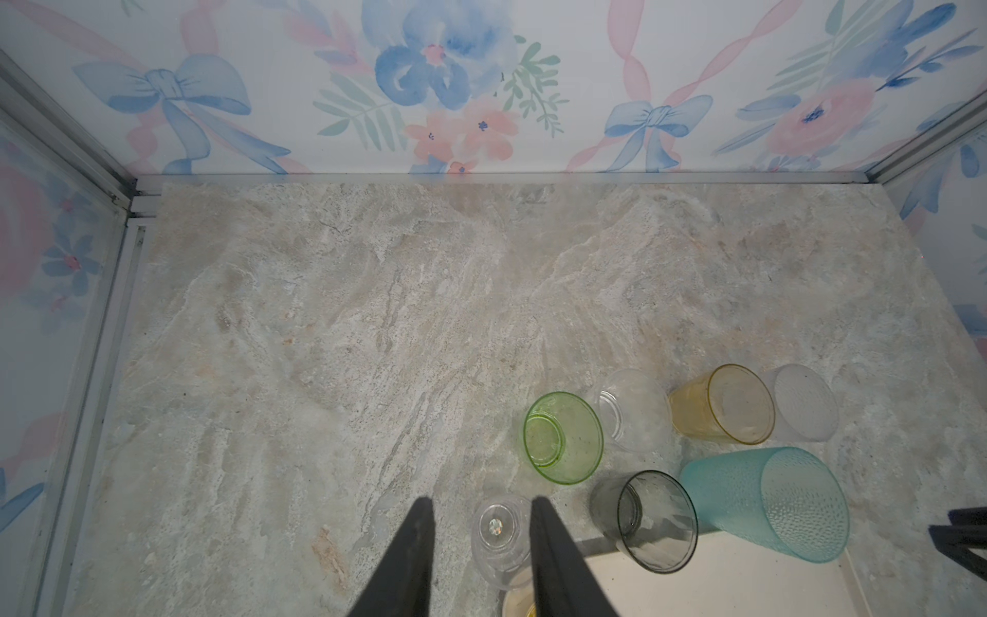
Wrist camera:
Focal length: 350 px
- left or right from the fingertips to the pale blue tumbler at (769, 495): Right.
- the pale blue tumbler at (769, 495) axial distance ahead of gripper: 12.6 centimeters.
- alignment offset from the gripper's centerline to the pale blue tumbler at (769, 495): Right by 23.0 centimeters and down by 16.2 centimeters.
